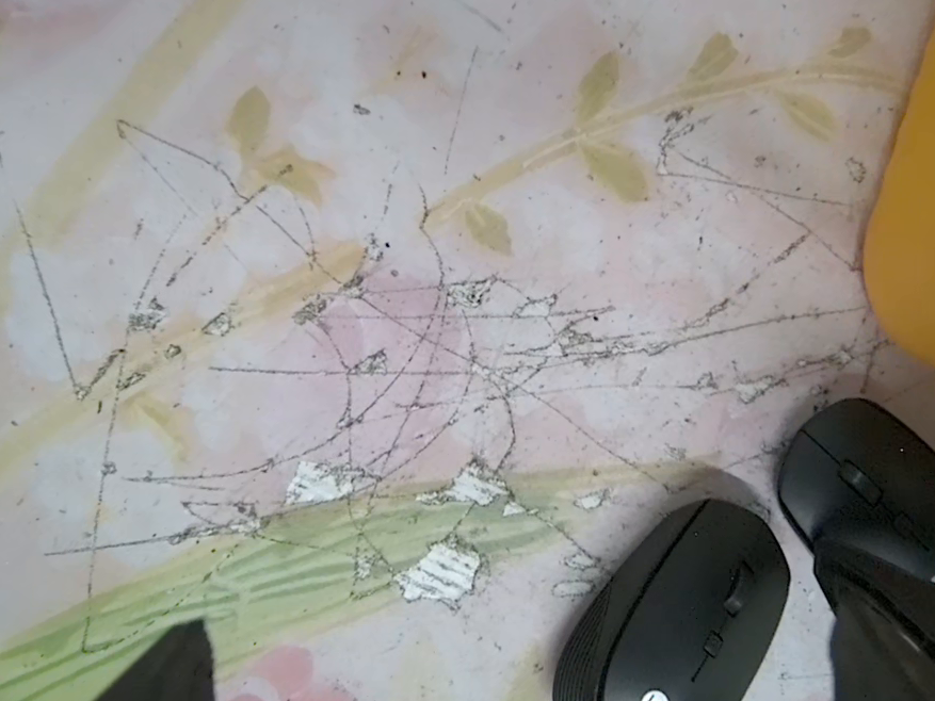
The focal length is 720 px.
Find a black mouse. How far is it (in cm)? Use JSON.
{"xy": [673, 636], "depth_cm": 23.7}
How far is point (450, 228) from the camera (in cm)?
23.9
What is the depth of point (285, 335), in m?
0.229
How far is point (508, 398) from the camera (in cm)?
24.8
